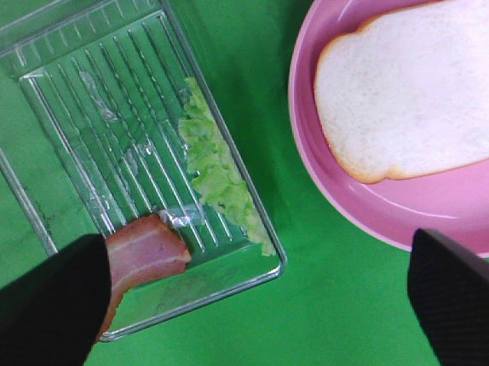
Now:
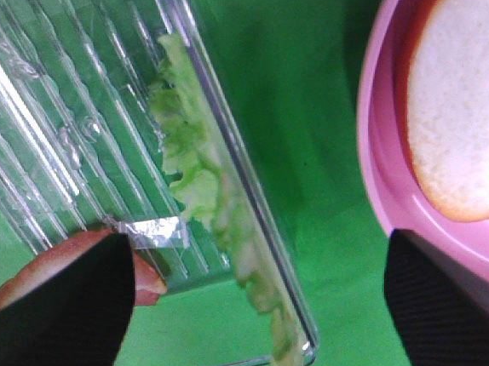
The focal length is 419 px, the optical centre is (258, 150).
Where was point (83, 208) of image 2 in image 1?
[137, 203]
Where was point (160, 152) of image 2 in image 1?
[185, 160]
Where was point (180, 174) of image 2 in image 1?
[197, 173]
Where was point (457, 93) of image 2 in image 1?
[342, 102]
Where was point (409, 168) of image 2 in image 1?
[330, 152]
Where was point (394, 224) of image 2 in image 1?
[324, 184]
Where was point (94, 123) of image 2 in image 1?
[147, 146]
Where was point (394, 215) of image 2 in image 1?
[324, 180]
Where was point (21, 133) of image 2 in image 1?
[104, 155]
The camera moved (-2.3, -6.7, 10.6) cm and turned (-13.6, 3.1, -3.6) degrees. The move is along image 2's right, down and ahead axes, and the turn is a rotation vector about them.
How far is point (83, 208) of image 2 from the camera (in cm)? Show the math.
Match in image 1: (137, 203)
Lens distortion: small
Without the rotation = (137, 203) rotated by (13.6, -3.1, 3.6) degrees = (112, 95)
Parallax in y = 95 − 208 = -113 px
Pixels from centre = 95 − 150 = -55 px
Depth = (focal length × move down − pixels from centre × move ahead) / parallax = (419 × (-6.7) − (-55) × 10.6) / (-113) = (-2807.3 − (-583)) / (-113) = -2224.3 / (-113) = 19.7 cm
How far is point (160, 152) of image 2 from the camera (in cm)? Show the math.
Match in image 1: (185, 160)
Lens distortion: small
Without the rotation = (185, 160) rotated by (13.6, -3.1, 3.6) degrees = (162, 53)
Parallax in y = 53 − 152 = -99 px
Pixels from centre = 53 − 150 = -97 px
Depth = (focal length × move down − pixels from centre × move ahead) / parallax = (419 × (-6.7) − (-97) × 10.6) / (-99) = (-2807.3 − (-1028.2)) / (-99) = -1779.1 / (-99) = 18.0 cm
